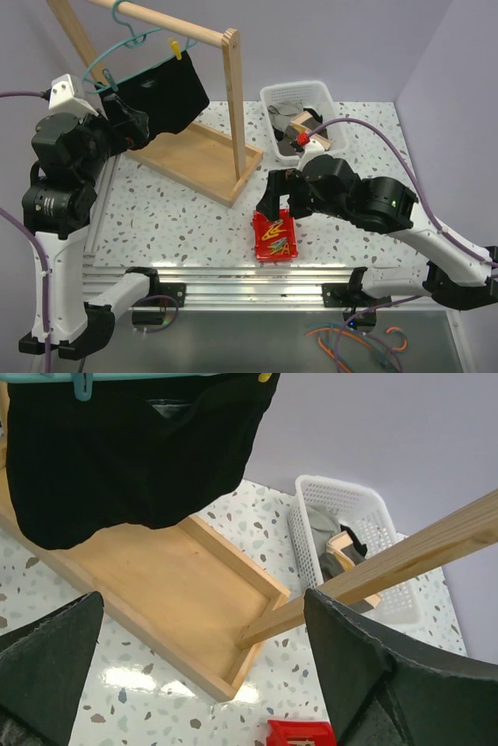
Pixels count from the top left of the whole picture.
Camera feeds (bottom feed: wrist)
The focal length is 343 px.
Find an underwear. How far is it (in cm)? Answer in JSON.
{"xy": [129, 457], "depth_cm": 34.9}
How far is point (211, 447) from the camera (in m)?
0.406
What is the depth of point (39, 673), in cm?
9.4
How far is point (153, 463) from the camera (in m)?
0.376
